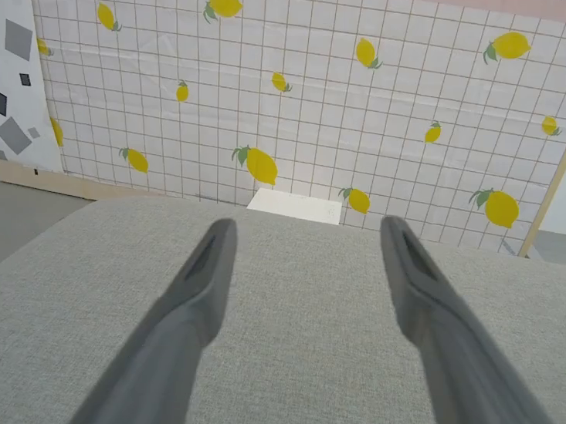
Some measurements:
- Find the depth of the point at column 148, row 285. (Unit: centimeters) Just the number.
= 32.2
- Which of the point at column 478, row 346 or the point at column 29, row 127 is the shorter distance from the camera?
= point at column 478, row 346
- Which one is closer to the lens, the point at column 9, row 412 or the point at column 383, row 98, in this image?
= point at column 9, row 412
